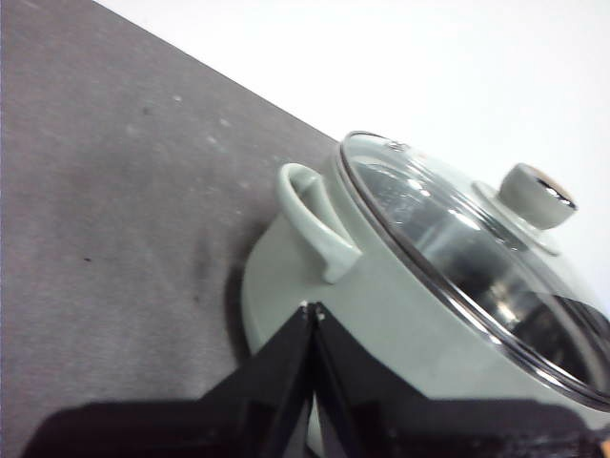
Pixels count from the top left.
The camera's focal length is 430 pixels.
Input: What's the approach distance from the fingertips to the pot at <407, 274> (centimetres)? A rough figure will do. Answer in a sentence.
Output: The pot at <407, 274> lies ahead of the gripper tips, along the gripper axis, by 7 centimetres.
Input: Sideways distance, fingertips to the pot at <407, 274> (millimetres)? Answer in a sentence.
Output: The left/right displacement of the pot at <407, 274> relative to the tool tip is 45 millimetres right.
